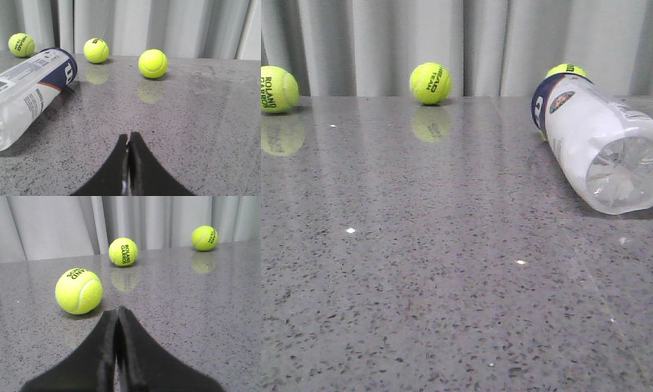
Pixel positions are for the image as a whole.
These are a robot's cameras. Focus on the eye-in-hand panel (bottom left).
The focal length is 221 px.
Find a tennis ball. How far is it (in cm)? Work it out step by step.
Location: (79, 290)
Endpoints: (55, 291), (102, 291)
Span in the image = 102 − 55 = 47 px
Physical span ≈ 6.8 cm
Distance from the camera = focal length × physical span ÷ span in the image = 221 × 6.8 ÷ 47 = 32.0 cm
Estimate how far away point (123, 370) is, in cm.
8.9
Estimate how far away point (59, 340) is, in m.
0.278
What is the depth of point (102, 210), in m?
0.632
